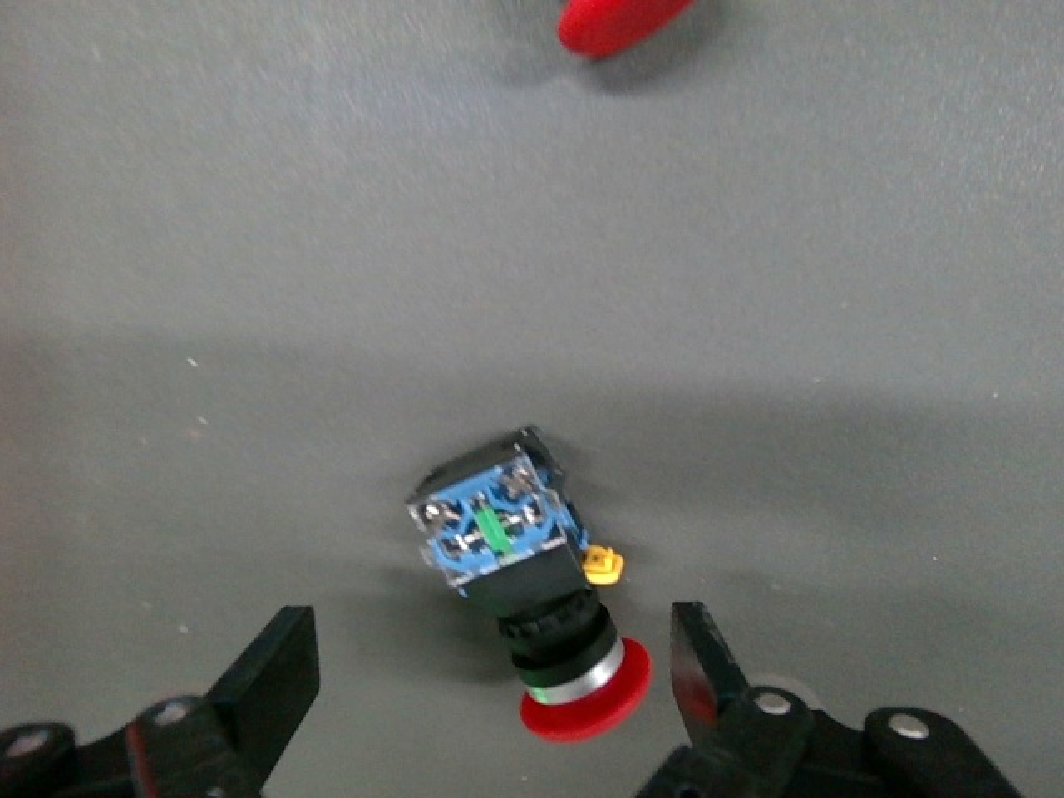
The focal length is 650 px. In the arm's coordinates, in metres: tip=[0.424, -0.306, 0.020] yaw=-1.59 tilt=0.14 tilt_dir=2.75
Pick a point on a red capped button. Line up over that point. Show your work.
Red capped button: pixel (522, 592)
Spot straight below the gripper: (497, 644)
Error right in the image ≈ 0.008 m
Error up in the image ≈ 0.017 m
Image right, in the arm's axes = (cos(yaw), sin(yaw)) = (cos(-1.59), sin(-1.59)) = (-0.019, -1.000)
Image up, in the arm's axes = (-sin(yaw), cos(yaw)) = (1.000, -0.019)
Move = error right × image right + error up × image up = 0.008 × (-0.019, -1.000) + 0.017 × (1.000, -0.019) = (0.017, -0.008) m
Target = tip + move = (0.424, -0.306) + (0.017, -0.008) = (0.441, -0.314) m
Distance to move = √(0.017² + (-0.008)²) = 0.019 m
Lined up to begin with (within 0.02 m)? 0.019 < 0.02, so yes
